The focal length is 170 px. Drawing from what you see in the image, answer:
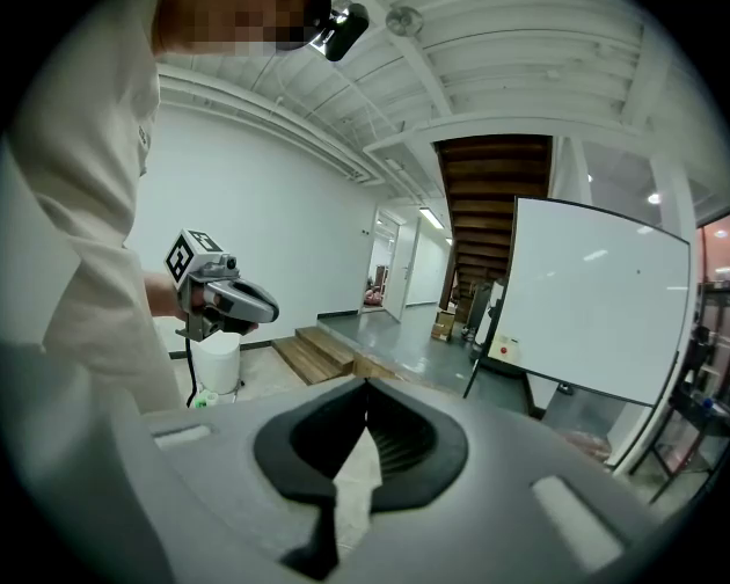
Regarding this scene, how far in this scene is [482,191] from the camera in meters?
1.722

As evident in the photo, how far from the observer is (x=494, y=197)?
177.1cm

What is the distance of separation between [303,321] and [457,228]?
108.26 inches

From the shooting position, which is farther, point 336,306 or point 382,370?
point 336,306

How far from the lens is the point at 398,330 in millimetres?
2747

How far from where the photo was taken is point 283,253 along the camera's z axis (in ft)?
6.518

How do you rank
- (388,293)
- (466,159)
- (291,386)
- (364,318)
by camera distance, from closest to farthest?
(291,386), (466,159), (364,318), (388,293)

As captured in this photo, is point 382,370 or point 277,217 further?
point 277,217

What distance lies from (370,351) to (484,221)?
2.343 metres

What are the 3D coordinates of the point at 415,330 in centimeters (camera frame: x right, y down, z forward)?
(85.1, 65.8, 284.7)

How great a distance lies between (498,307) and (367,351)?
1.381m

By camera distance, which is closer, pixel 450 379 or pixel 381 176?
pixel 450 379

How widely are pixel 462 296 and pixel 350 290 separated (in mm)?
2509

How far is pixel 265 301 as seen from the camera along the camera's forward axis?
240mm

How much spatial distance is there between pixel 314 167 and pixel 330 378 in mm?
2558

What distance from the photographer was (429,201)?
304.8 centimetres

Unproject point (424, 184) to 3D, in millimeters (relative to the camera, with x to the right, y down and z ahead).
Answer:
(1041, -1880, 2683)

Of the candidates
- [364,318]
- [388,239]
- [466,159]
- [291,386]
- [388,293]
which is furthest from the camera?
[388,239]

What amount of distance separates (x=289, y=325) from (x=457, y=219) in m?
2.870

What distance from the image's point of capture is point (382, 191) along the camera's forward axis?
3102mm

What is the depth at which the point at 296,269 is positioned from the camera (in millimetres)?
2160

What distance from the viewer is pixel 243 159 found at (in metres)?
1.375

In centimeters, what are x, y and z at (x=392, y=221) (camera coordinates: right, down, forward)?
(61.9, -160.1, 379.0)
